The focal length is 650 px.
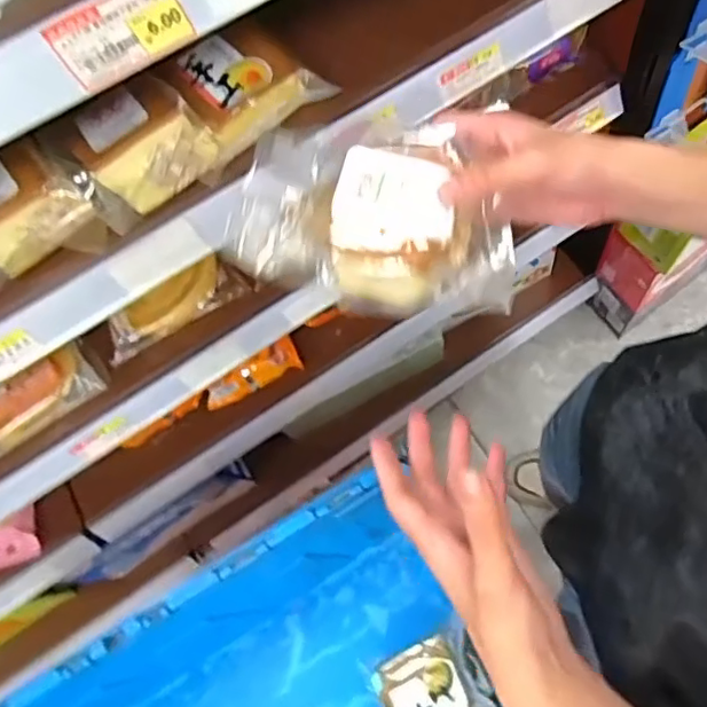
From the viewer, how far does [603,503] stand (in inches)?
16.44

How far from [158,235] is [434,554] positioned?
0.328 metres

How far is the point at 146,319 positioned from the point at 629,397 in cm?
53.0

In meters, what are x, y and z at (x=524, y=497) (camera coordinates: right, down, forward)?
(0.358, 0.285, 1.343)

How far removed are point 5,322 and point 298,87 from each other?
0.289 m

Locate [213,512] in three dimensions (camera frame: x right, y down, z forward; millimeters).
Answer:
(-238, 277, 1315)

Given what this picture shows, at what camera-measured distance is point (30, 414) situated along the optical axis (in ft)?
2.453

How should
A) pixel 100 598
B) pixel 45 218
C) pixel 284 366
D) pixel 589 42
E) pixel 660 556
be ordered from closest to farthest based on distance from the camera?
pixel 660 556
pixel 45 218
pixel 589 42
pixel 284 366
pixel 100 598

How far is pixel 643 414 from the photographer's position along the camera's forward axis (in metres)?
0.402

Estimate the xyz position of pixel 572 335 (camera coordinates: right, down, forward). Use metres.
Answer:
(0.498, -0.045, 1.412)

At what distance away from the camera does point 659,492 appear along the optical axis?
365 millimetres

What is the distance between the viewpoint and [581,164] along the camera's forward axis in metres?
0.354

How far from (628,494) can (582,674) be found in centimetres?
10.0

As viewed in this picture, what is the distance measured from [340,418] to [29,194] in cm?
89.7

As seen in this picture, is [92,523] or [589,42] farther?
[92,523]

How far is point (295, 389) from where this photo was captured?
105.2cm

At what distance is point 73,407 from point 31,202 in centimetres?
30.2

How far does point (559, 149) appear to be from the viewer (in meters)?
0.356

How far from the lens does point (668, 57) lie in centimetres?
70.3

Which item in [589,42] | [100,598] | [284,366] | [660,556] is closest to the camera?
[660,556]

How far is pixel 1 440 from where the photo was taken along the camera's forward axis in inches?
29.93

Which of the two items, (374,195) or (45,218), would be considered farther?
(45,218)
